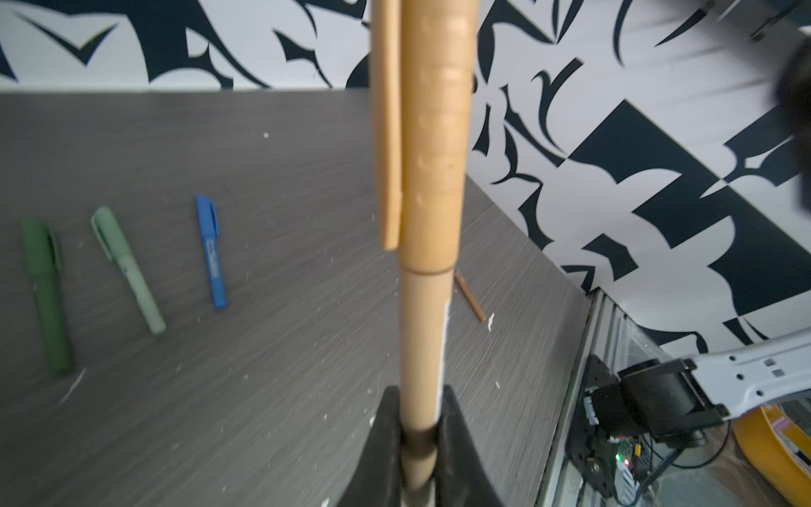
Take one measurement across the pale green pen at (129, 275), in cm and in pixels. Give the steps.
Physical size ≈ 13.7 cm
Edges: (96, 209), (159, 334)
Apparent size = √((159 − 96)² + (334 − 209)²) = 140 px
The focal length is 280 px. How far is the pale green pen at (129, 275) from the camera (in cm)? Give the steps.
Depth = focal length × physical size ÷ apparent size = 280 × 13.7 ÷ 140 = 27.4 cm
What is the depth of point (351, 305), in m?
0.36
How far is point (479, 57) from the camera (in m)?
0.66
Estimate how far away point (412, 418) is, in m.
0.07
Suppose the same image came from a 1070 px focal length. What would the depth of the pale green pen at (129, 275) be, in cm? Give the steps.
Depth = focal length × physical size ÷ apparent size = 1070 × 13.7 ÷ 140 = 104.7 cm
